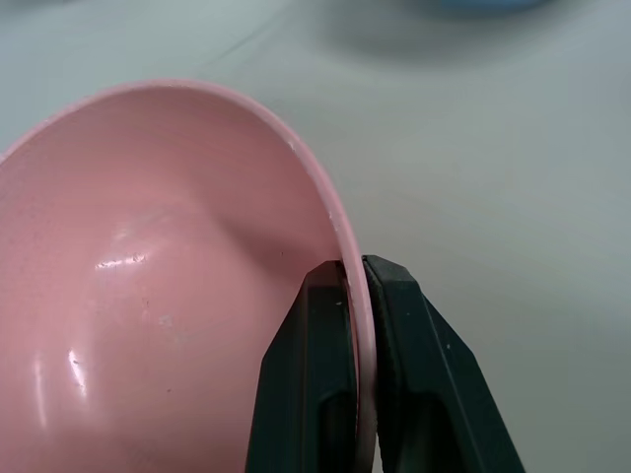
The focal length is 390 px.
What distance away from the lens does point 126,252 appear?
14.1 cm

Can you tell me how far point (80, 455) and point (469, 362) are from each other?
0.443ft

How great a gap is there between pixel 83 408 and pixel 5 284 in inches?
2.01

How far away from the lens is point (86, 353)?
0.460ft

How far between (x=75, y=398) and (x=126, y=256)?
2.11 inches

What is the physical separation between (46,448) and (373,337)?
129 mm

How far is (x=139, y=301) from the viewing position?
0.137 metres

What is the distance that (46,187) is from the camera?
0.418ft

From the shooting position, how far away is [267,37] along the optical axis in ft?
0.836

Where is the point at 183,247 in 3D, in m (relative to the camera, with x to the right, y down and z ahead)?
(-0.046, 0.003, 0.135)

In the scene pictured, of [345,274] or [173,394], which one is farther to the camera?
[173,394]

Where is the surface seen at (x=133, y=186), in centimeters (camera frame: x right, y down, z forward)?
(-6.2, -1.8, 13.2)

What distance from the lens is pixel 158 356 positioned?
0.131 metres

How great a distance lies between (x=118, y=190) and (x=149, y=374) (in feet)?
0.210

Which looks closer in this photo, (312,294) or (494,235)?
(312,294)

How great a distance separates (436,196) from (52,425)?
0.166m

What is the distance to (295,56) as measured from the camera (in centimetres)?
23.6

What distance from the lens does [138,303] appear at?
0.138 meters

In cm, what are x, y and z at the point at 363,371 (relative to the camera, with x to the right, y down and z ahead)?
(0.8, 2.3, 6.7)

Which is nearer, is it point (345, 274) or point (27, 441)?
point (345, 274)

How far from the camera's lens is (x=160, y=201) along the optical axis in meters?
0.133
